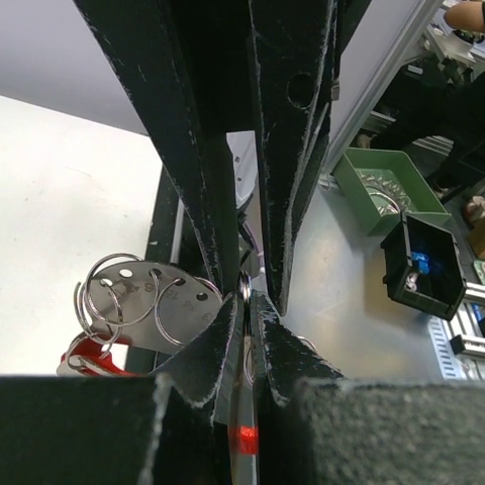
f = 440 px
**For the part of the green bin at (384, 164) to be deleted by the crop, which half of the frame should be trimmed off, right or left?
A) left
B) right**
B)

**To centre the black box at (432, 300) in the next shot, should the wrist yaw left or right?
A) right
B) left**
A)

